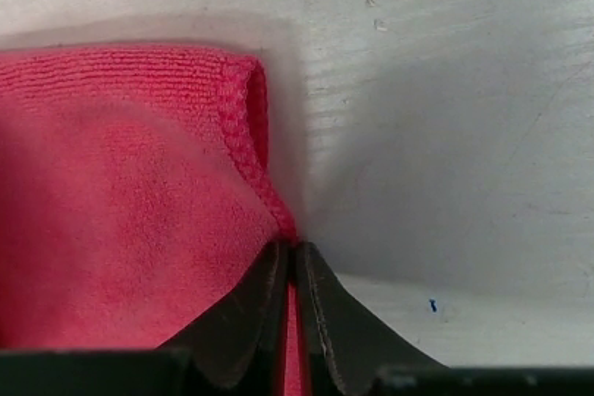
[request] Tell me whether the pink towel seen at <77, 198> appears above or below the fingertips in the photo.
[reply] above
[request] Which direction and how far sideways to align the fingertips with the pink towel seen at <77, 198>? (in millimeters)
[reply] 57 millimeters left
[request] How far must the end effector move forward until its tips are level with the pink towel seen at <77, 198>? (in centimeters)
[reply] 1.4 centimeters
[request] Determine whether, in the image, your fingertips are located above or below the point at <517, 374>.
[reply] above
